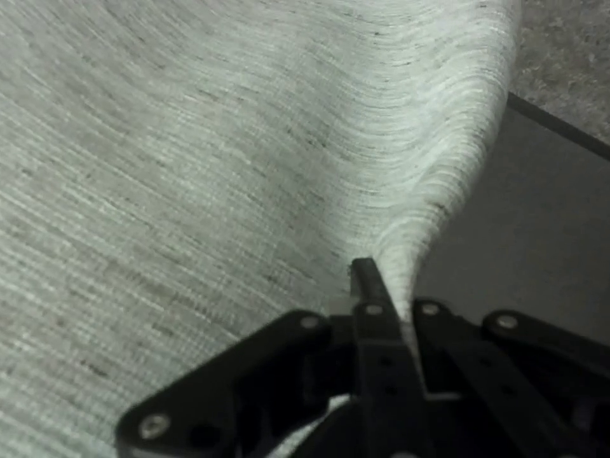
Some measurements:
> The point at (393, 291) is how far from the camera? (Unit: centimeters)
Its depth is about 14.3 cm.
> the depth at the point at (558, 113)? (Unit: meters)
Close to 1.313 m.
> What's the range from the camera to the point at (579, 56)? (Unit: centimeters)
Estimated at 119.7 cm.
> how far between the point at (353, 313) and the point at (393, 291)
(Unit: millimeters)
approx 20 mm
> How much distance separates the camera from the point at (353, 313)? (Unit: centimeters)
I'd say 12.8 cm.
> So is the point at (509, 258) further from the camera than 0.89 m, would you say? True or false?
True
